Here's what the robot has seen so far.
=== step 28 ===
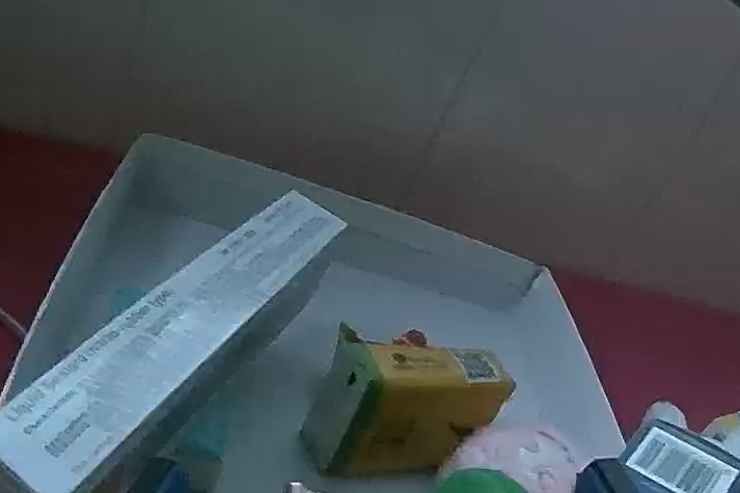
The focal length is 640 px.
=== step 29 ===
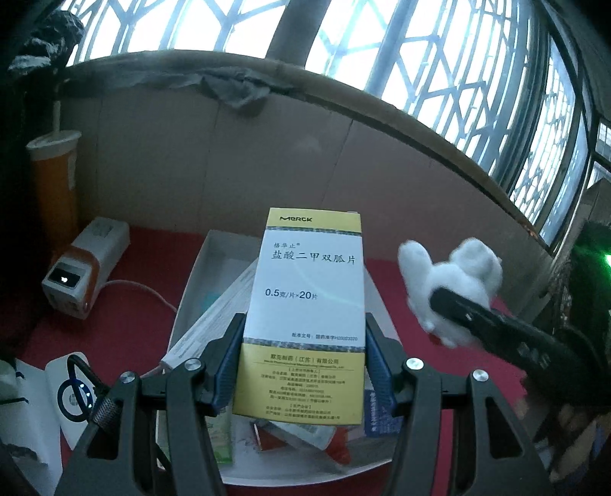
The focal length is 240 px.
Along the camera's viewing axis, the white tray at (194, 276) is 25.8 centimeters out.
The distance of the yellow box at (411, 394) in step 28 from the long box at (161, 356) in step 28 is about 10.0 centimeters.
